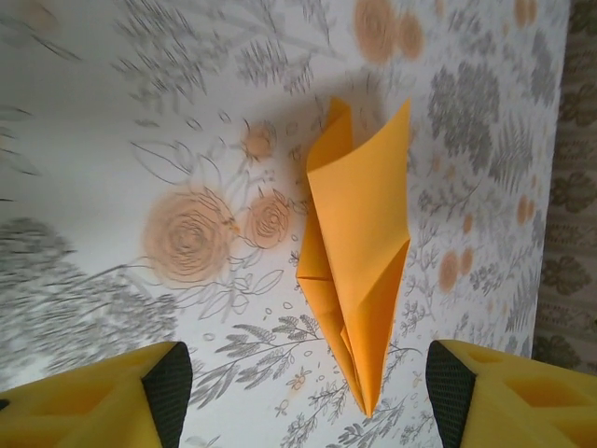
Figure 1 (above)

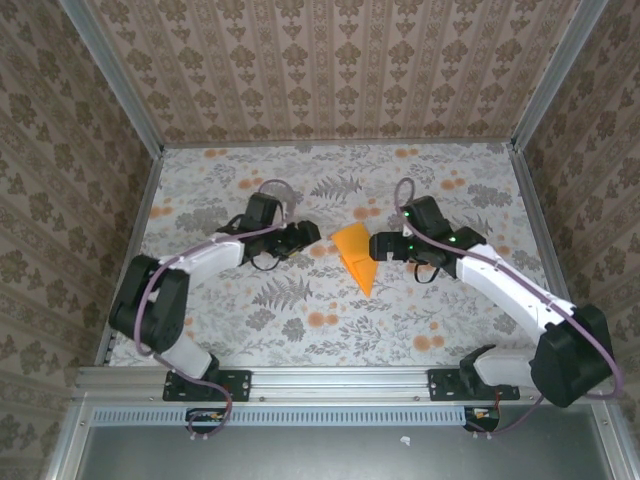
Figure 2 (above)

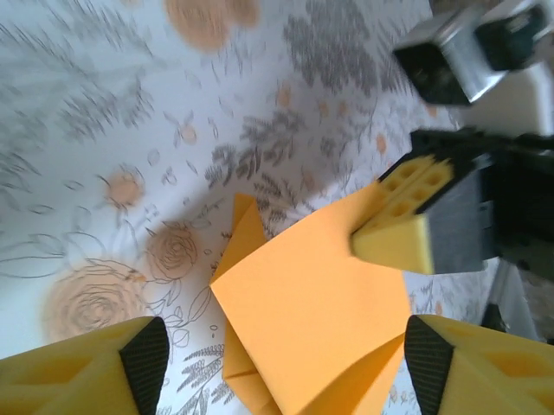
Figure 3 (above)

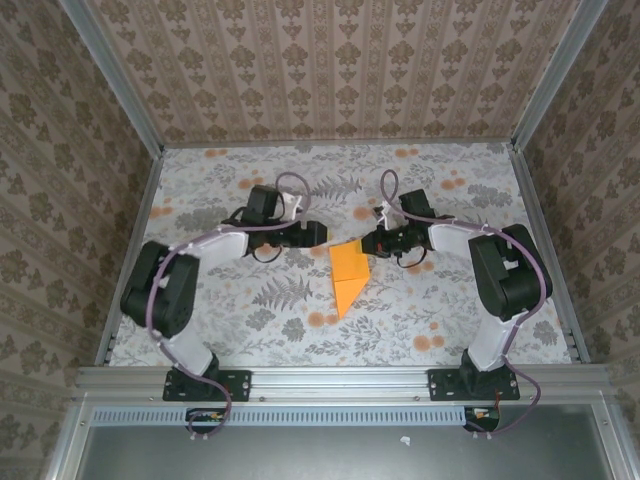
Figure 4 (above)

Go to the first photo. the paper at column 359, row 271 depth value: 0.207 m.
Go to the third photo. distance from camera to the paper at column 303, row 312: 0.168 m.
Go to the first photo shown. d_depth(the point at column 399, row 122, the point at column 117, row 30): 0.091 m.
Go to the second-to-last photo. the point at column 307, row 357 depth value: 0.171 m.
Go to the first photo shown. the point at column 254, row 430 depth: 0.190 m.
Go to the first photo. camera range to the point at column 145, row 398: 0.069 m.
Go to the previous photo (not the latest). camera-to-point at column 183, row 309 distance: 0.170 m.
